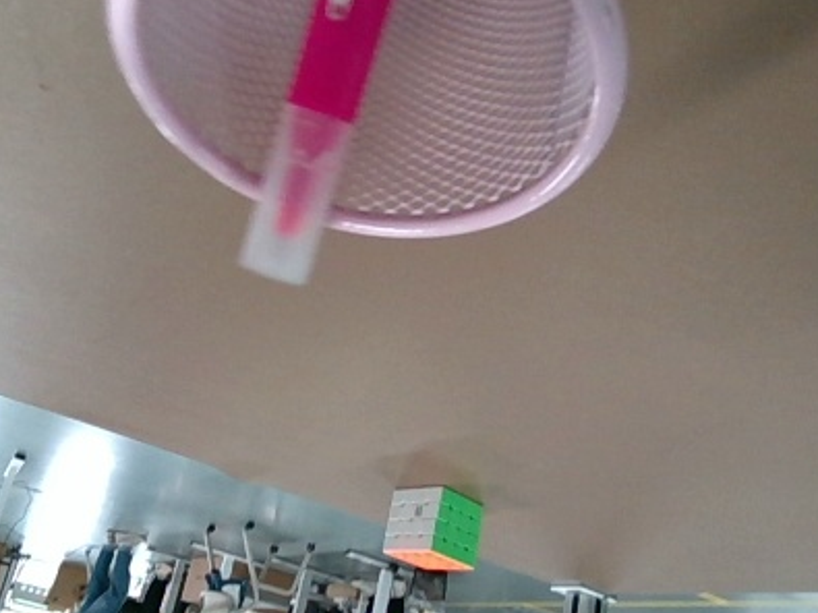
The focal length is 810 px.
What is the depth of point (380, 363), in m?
0.480
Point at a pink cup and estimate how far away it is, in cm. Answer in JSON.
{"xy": [483, 100], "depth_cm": 17.2}
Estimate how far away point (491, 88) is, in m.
0.171
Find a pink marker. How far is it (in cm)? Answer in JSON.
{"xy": [344, 38], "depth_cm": 15.6}
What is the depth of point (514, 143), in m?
0.166
